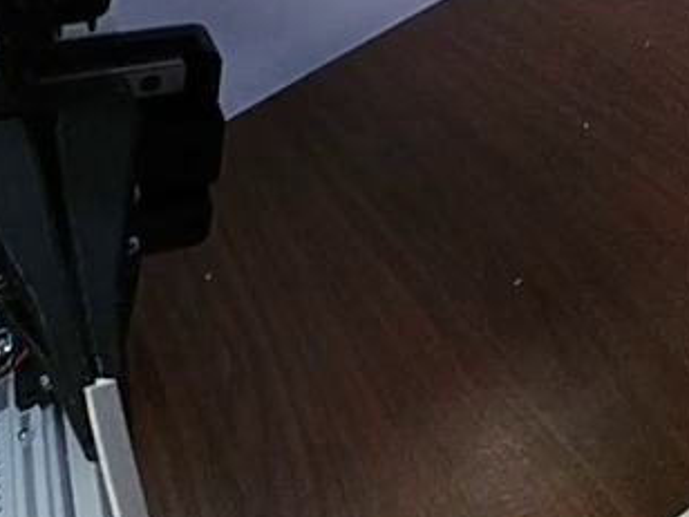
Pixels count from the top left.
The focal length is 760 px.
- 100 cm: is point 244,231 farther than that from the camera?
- Nope
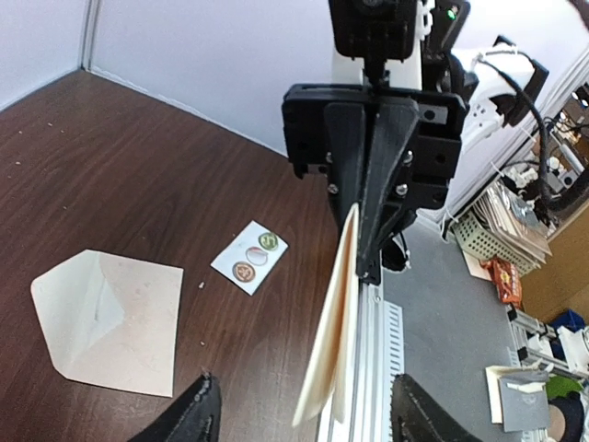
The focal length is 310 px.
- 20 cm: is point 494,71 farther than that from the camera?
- Yep
